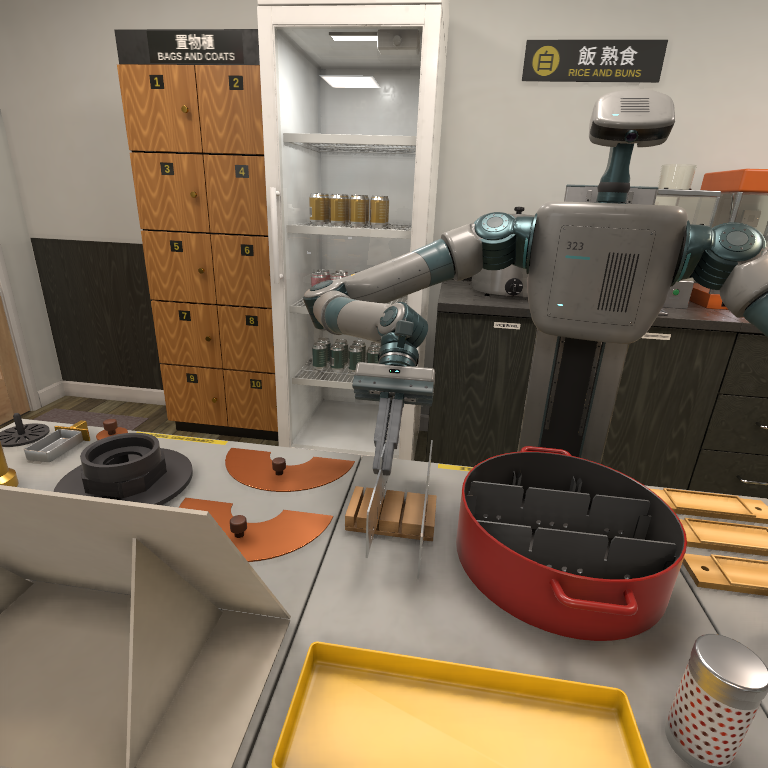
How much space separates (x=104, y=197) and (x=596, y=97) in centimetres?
244.2

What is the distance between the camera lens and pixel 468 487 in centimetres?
72.4

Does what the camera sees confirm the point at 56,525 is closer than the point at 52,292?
Yes

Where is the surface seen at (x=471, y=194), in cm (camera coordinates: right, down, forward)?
(41.3, -89.5, 223.9)

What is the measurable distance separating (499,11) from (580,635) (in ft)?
7.68

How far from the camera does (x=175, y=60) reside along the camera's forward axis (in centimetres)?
191.5

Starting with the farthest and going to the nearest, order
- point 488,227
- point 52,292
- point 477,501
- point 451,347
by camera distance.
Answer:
point 52,292, point 451,347, point 488,227, point 477,501

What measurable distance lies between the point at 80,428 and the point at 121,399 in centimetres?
223.6

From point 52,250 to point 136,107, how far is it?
1.12 meters

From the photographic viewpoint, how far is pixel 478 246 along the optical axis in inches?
43.06

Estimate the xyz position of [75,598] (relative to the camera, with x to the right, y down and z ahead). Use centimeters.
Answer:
(-37.7, 26.2, 58.0)

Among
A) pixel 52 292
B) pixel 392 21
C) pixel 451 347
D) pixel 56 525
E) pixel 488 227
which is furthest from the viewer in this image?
pixel 52 292

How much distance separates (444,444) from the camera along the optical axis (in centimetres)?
207.4

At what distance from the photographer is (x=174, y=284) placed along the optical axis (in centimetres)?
224.3

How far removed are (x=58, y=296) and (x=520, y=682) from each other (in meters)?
3.14

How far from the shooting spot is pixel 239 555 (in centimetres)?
39.3

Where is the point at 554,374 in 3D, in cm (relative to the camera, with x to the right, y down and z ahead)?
(47.8, -2.7, 133.1)

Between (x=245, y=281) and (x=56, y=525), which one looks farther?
(x=245, y=281)

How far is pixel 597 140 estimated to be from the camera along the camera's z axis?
967 mm

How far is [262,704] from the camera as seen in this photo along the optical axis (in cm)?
47.2

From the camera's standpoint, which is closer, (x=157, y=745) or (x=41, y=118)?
(x=157, y=745)

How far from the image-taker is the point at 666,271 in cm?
100.3

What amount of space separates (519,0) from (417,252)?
5.243 ft
